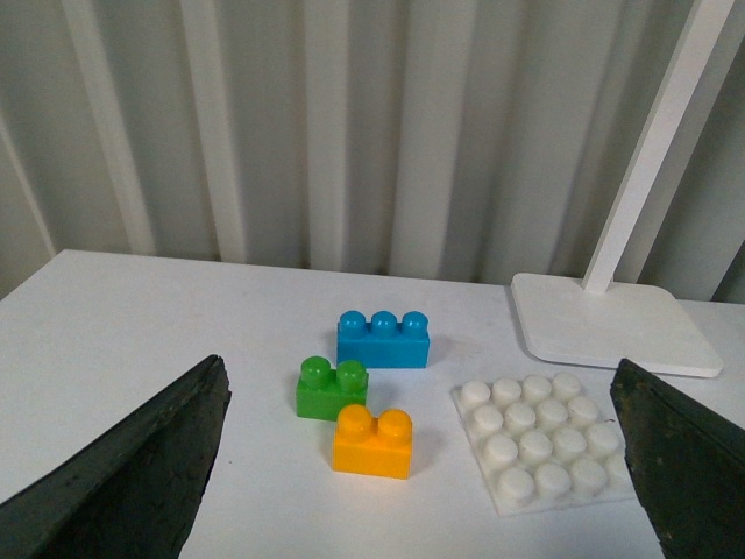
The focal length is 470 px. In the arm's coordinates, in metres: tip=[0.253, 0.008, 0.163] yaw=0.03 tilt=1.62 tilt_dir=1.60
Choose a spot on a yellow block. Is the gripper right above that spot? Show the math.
Yellow block: at (370, 447)
Going straight down, the gripper lands: below the picture
Gap right in the picture ≈ -0.001 m
Gap up in the picture ≈ 0.190 m
Picture right, in the arm's axes = (cos(yaw), sin(yaw)) = (cos(0.03), sin(0.03)) = (1.000, 0.030)
Picture up, in the arm's axes = (-sin(yaw), cos(yaw)) = (-0.030, 1.000)
Move = gap right * picture right + gap up * picture up = -0.001 * (1.000, 0.030) + 0.190 * (-0.030, 1.000) = (-0.007, 0.190) m
Target = tip + move = (0.253, 0.008) + (-0.007, 0.190) = (0.246, 0.198) m
Distance to move = sqrt((-0.007)^2 + 0.190^2) = 0.190 m
Lined up (within 0.02 m)? 0.190 >= 0.02, so no
